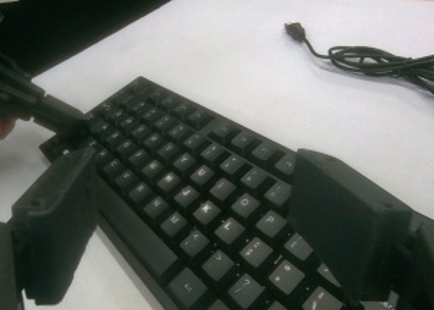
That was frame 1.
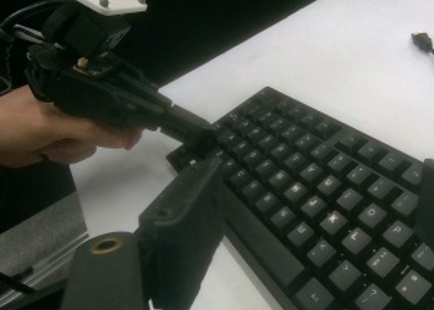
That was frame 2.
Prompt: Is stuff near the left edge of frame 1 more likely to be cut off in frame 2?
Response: no

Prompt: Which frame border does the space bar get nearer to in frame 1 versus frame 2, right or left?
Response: left

